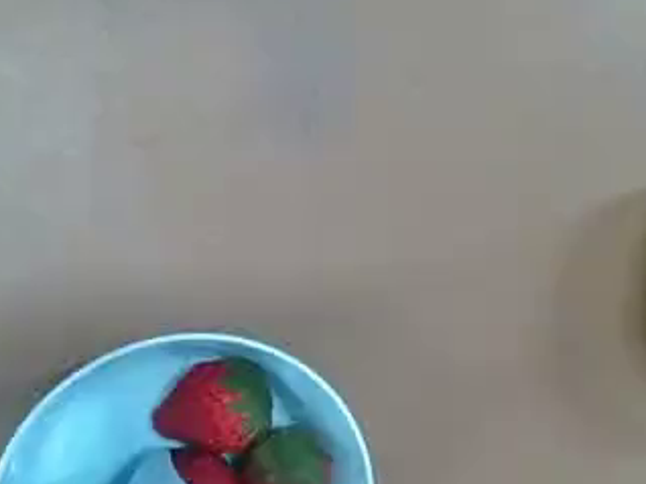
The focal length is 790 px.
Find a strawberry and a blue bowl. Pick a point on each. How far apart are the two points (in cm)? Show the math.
Strawberry: at (216, 409), depth ≈ 24.9 cm
Blue bowl: at (63, 470), depth ≈ 25.8 cm
Difference across the image ≈ 5.6 cm
Depth difference = 25.8 - 24.9 = 0.9 cm
Straight-line distance = √(difference across the image² + depth difference²) = √(5.6² + 0.9²) = 5.7 cm
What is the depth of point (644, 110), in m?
0.335
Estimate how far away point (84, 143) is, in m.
0.259
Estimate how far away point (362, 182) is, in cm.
29.4
